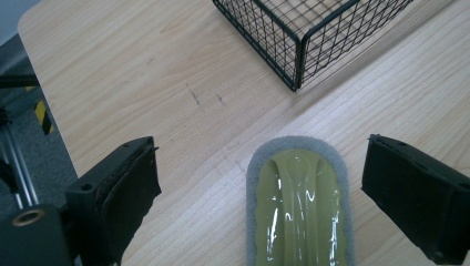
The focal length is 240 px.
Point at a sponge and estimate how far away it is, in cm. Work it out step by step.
Pixel: (263, 166)
Edges: (246, 200), (348, 200)
Apparent size = 348 − 246 = 102 px
Real size ≈ 8.3 cm
Depth = focal length × real size ÷ apparent size = 240 × 8.3 ÷ 102 = 19.5 cm
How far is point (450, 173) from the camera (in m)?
0.066
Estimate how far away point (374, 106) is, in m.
0.214
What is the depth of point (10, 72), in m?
1.235
